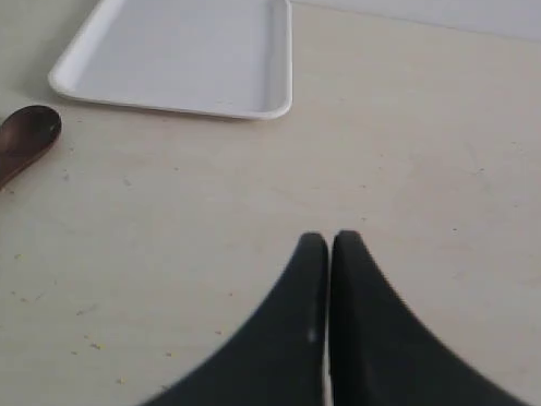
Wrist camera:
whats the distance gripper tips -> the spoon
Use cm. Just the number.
32.8
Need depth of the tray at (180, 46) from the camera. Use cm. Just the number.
52.9
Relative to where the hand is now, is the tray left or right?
left
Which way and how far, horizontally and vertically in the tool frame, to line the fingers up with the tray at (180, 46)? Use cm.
left by 14.6 and down by 3.8
